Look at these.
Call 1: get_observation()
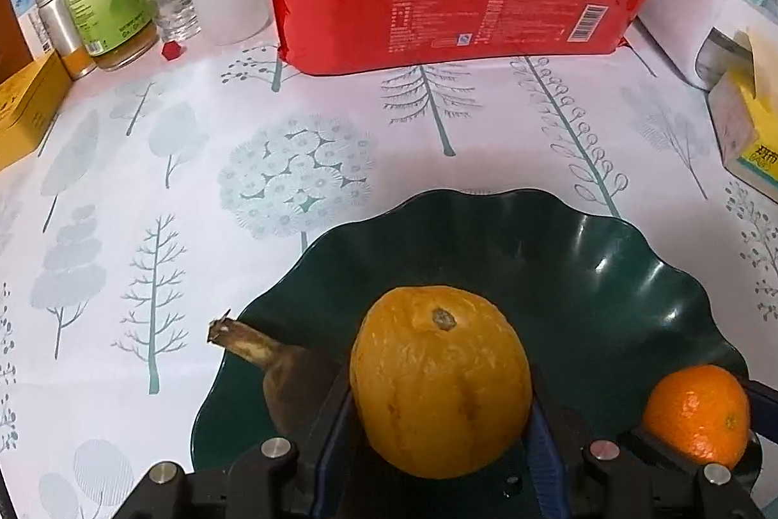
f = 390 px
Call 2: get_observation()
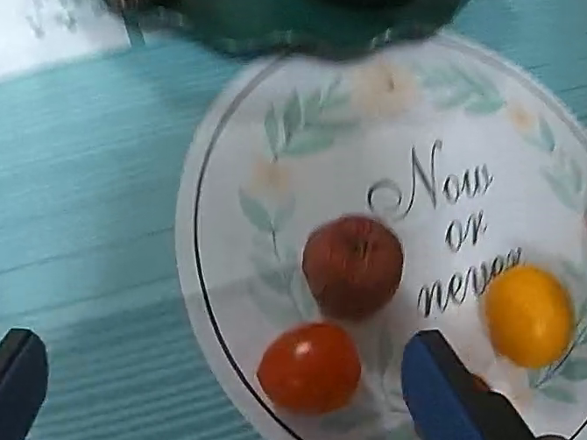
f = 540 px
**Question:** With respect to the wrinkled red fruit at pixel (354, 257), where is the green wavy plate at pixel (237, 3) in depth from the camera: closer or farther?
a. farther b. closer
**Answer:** a.

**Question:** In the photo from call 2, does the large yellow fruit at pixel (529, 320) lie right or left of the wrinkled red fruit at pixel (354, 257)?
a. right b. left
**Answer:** a.

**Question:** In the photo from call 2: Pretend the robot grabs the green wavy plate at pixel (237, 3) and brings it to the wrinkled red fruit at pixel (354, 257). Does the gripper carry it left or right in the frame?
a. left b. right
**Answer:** b.

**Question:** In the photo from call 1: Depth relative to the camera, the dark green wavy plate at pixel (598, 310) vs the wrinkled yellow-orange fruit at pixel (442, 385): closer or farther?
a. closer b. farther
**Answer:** b.

